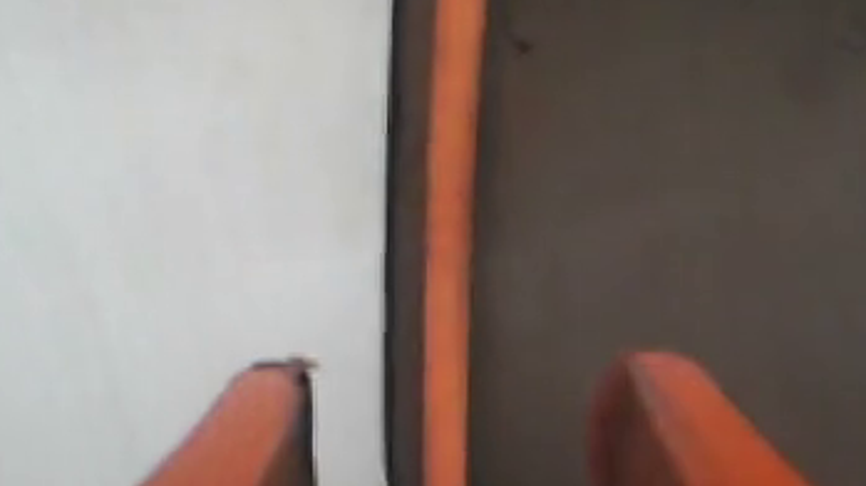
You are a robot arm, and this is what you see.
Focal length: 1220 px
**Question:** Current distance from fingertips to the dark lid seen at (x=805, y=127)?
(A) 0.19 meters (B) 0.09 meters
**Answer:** (B) 0.09 meters

